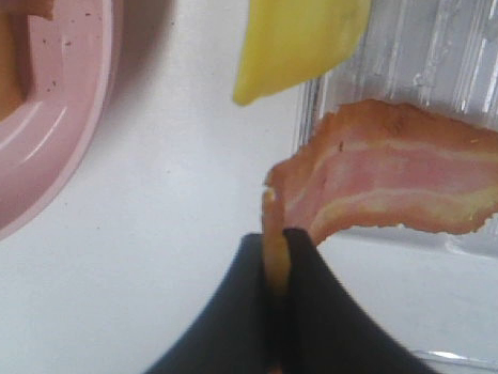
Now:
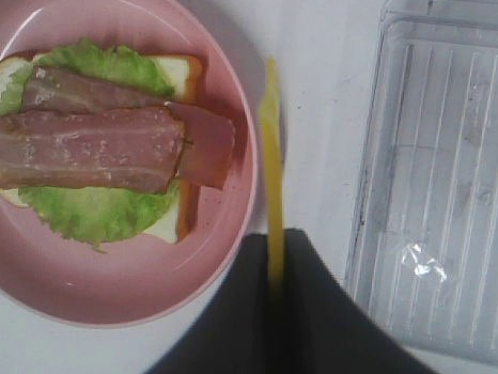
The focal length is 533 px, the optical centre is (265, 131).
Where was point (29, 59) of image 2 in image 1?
out of view
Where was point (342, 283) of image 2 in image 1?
[295, 161]
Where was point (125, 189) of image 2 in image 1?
out of view
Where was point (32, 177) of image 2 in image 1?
out of view
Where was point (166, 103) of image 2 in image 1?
out of view
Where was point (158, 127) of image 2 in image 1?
out of view
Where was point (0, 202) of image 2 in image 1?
out of view
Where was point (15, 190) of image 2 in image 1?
out of view
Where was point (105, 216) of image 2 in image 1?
out of view
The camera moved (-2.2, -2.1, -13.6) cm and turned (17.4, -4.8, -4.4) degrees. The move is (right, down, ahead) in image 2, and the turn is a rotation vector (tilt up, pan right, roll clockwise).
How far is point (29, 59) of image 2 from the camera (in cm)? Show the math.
Same point in image 1: out of view, so can't triangulate
Depth ≈ 31.1 cm
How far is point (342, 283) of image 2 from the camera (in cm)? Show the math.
Same point in image 1: (295, 161)
Lens distortion: small
Corrected for the turn = (295, 161) rotated by (-17.4, 4.8, 4.4) degrees = (335, 337)
Disparity in y = 337 − 283 = 54 px
Pixels from centre = 337 − 131 = 206 px
Depth = (focal length × move down − pixels from centre × move ahead) / disparity = (533 × (-2.1) − 206 × (-13.6)) / 54 = (-1119.3 − (-2801.6)) / 54 = 1682.3 / 54 = 31.2 cm
